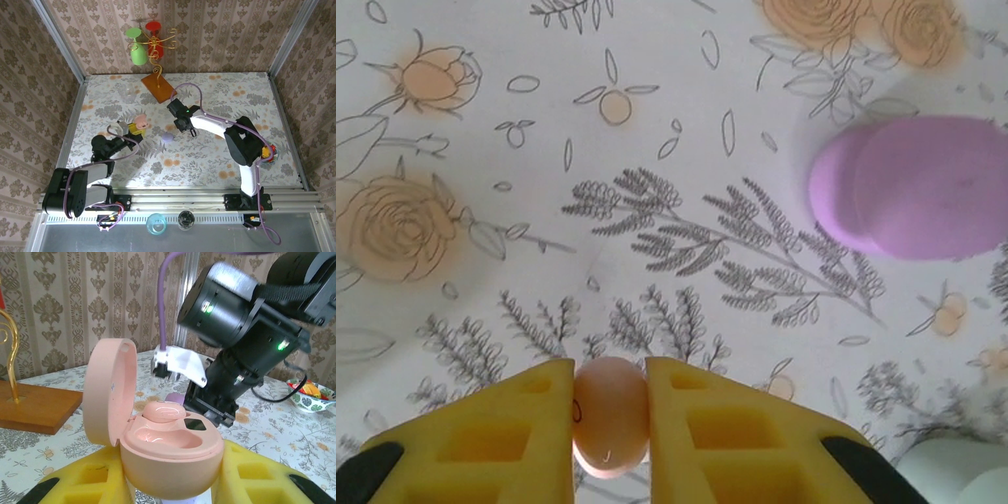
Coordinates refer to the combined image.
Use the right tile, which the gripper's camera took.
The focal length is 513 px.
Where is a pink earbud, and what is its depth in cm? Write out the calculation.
Pixel: (610, 415)
Opposite edges: (610, 357), (610, 478)
Span in the image = 478 − 357 = 121 px
Real span ≈ 2.1 cm
Depth = focal length × real span ÷ span in the image = 513 × 2.1 ÷ 121 = 8.9 cm
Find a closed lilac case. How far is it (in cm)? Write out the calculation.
Pixel: (914, 188)
Opposite edges: (913, 117), (913, 260)
Span in the image = 260 − 117 = 143 px
Real span ≈ 3.9 cm
Depth = focal length × real span ÷ span in the image = 513 × 3.9 ÷ 143 = 14.0 cm
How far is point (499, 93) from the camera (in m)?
0.13
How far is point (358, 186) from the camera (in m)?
0.12
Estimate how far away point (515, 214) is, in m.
0.14
